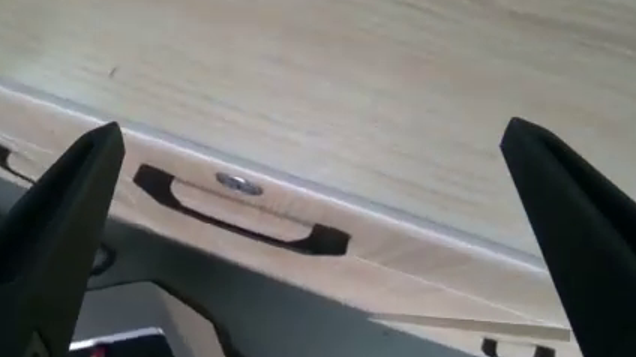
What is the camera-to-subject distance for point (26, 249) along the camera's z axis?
0.081 m

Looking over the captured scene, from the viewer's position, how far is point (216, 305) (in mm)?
1019

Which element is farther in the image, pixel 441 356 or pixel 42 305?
pixel 441 356

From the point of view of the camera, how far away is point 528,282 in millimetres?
261

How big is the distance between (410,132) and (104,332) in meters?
0.918

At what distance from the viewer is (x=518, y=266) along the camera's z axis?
0.240m

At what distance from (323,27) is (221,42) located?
5.3 centimetres

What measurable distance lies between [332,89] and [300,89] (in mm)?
16

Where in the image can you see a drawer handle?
(324,240)

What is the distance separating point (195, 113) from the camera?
231 millimetres

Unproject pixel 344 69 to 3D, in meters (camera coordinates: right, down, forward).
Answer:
(0.013, -0.054, 0.247)

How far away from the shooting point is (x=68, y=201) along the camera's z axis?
0.087 m

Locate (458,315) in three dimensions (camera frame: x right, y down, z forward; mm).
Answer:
(115, 114, 424)

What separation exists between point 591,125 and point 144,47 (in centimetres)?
22.6

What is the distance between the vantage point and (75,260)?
8.8cm

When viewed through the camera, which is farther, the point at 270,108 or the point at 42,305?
the point at 270,108

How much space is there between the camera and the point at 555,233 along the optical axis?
0.339 feet

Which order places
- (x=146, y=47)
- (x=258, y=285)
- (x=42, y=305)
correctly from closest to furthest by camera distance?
(x=42, y=305)
(x=146, y=47)
(x=258, y=285)
